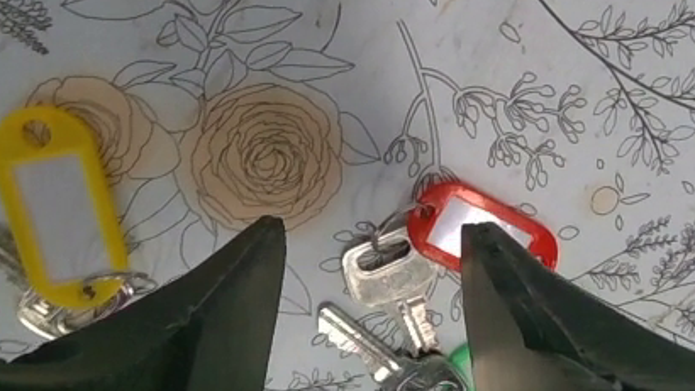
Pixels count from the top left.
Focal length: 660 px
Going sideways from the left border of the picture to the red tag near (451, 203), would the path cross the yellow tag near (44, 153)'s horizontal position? yes
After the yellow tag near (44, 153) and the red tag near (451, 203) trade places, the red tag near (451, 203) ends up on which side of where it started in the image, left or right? left
